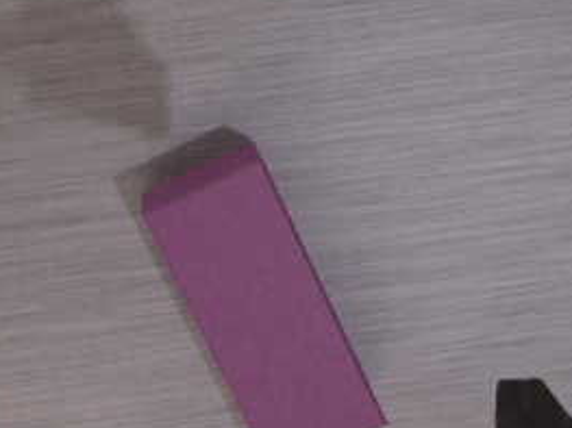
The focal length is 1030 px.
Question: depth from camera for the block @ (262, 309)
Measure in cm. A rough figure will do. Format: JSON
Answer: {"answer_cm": 26}

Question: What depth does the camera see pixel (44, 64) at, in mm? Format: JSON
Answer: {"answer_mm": 265}

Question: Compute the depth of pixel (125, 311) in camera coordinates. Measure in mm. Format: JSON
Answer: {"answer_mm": 284}

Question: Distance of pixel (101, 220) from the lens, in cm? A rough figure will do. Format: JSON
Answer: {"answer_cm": 28}

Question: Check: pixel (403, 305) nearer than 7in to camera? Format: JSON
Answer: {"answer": false}

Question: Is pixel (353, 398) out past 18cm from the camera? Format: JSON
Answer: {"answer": true}

